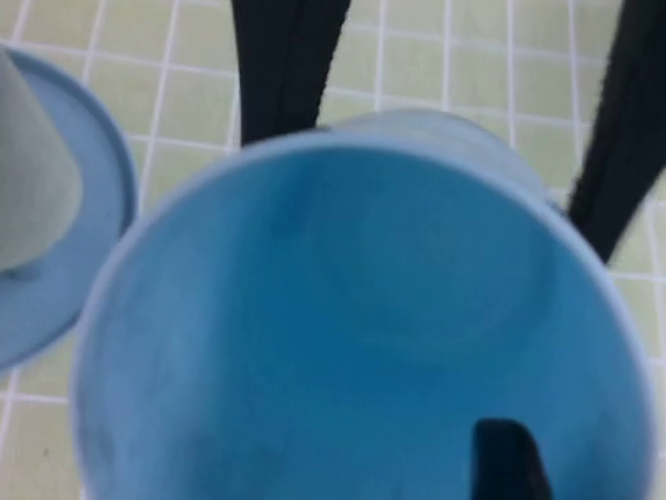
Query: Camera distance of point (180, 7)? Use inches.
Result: 19.5 in.
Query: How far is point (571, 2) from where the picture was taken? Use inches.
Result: I'd say 20.2 in.
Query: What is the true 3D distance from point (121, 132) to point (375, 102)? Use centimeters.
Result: They're about 13.7 cm apart.
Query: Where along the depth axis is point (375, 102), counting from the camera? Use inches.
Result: 18.2 in or so.
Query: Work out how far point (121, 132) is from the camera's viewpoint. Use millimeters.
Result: I'd estimate 442 mm.
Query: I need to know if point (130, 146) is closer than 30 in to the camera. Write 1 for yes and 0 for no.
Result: 1
